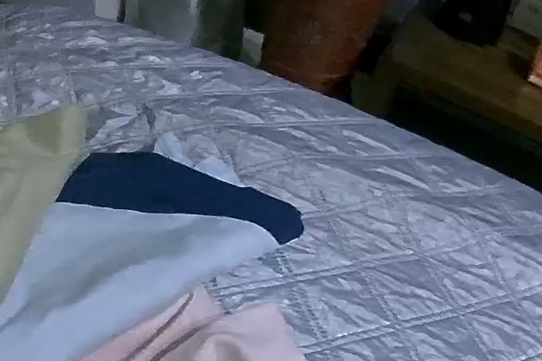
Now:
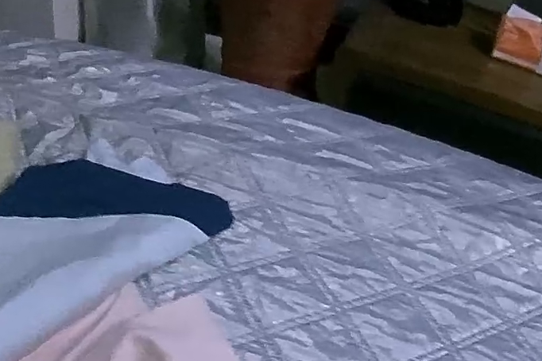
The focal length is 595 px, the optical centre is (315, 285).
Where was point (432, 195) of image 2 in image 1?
[485, 221]
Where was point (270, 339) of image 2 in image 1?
[334, 351]
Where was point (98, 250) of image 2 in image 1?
[171, 248]
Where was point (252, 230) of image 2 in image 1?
[317, 240]
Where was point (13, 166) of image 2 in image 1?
[78, 151]
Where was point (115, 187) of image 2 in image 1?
[186, 184]
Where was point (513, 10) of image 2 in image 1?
out of view
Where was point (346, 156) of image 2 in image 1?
[404, 174]
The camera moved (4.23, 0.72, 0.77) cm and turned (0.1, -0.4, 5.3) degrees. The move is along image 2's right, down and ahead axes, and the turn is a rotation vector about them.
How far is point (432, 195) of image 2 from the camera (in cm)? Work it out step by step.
Match in image 1: (485, 221)
Lens distortion: too large to triangulate
Depth ≈ 43.8 cm
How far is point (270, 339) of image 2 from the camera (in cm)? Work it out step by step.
Match in image 1: (334, 351)
Lens distortion: small
With the camera's turn undone = (334, 351) rotated by (-0.1, 0.4, -5.3) degrees = (344, 350)
Disparity in x = 344 - 270 = 74 px
Pixels from centre = 344 - 315 = 29 px
Depth = (focal length · move right - pixels from centre · move ahead) / disparity = (595 · 4.23 - 29 · 0.77) / 74 = (2516.85 - 22.33) / 74 = 2494.52 / 74 = 33.7 cm
